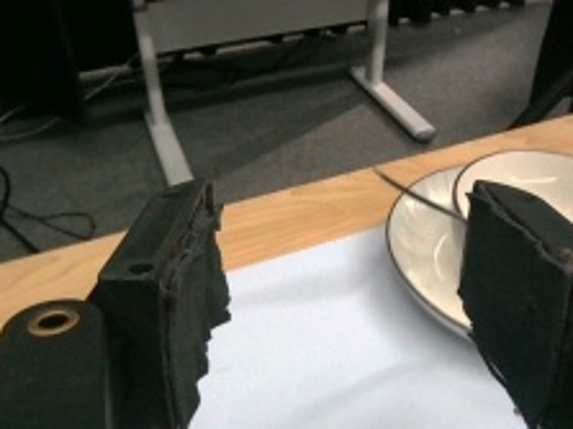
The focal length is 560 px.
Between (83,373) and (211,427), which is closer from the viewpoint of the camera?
(83,373)

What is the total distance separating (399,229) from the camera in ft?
1.25

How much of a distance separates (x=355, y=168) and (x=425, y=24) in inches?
45.46

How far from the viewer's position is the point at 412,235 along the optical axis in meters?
0.39

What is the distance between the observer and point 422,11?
2320 millimetres

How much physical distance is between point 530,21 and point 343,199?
230.9 centimetres

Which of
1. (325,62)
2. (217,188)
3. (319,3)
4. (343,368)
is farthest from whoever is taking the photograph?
(325,62)

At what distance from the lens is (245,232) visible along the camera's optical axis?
0.45 m

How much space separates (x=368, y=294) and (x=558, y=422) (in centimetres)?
29.2

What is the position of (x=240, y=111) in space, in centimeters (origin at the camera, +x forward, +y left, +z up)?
(184.9, 15.3, 34.1)

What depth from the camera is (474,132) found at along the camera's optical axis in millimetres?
1695

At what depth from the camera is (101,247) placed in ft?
1.44

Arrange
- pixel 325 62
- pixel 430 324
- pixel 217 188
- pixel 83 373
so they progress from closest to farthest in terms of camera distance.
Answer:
1. pixel 83 373
2. pixel 430 324
3. pixel 217 188
4. pixel 325 62

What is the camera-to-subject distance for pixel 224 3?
5.349ft

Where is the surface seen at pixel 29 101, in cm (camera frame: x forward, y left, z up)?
(170.8, 78.9, 34.8)

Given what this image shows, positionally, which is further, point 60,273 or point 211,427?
point 60,273

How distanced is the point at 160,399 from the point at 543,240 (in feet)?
0.20

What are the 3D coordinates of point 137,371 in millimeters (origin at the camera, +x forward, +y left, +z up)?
(78, 21, -22)

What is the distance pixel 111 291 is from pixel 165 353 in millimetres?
12

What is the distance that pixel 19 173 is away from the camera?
1.61m

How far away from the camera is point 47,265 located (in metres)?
0.42

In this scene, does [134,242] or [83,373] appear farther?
[134,242]

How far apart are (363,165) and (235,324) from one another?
4.160ft
